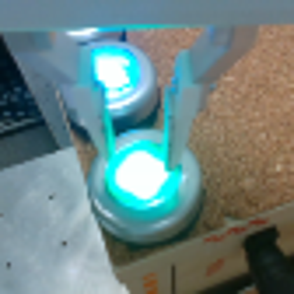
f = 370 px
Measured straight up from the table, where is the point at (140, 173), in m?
Its height is 0.040 metres.

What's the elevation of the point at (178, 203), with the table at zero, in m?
It's 0.033 metres up.

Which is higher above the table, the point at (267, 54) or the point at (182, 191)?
It's the point at (182, 191).

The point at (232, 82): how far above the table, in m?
Its height is 0.000 metres.

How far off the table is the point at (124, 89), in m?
Its height is 0.041 metres.

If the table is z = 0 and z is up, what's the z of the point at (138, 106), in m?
Its height is 0.032 metres.

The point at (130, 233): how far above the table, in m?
Its height is 0.025 metres.

